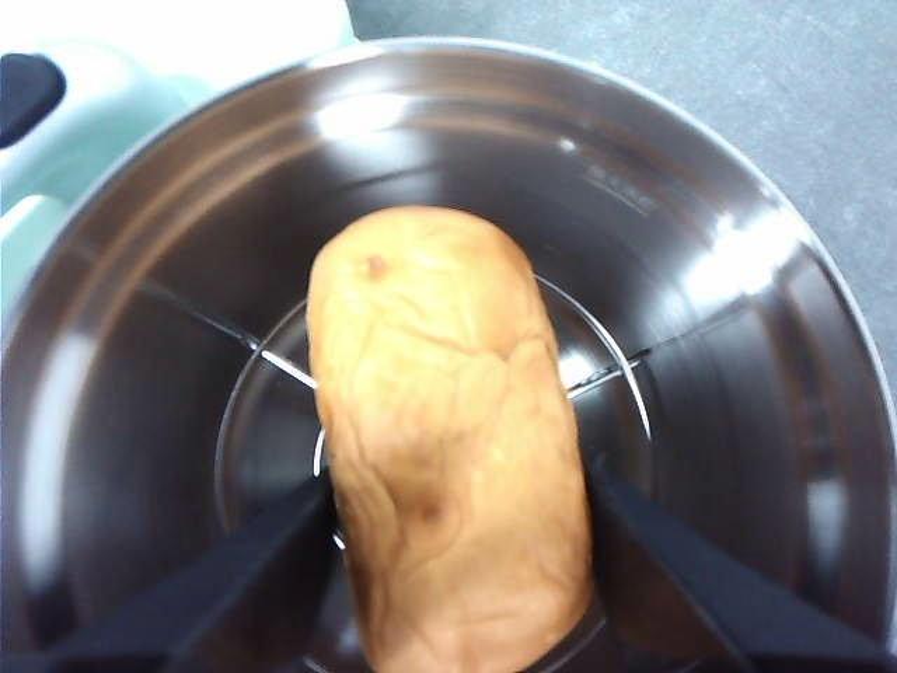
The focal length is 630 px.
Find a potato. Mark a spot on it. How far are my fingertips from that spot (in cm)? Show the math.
Where the fingertips would meet: pixel (464, 486), depth ≈ 12.3 cm
Potato: pixel (442, 436), depth ≈ 9.9 cm
Ahead = object depth − fingertip depth = 9.9 − 12.3 = -2.4 cm
Right of the fingertips ≈ -0.4 cm
Down from the fingertips ≈ -1.4 cm
Straight-line distance = √(ahead² + right² + down²) = √((-2.4)² + (-0.4)² + (-1.4)²) = 2.8 cm
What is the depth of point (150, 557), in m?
0.129
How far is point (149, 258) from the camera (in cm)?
11.6
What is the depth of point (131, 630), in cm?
7.1
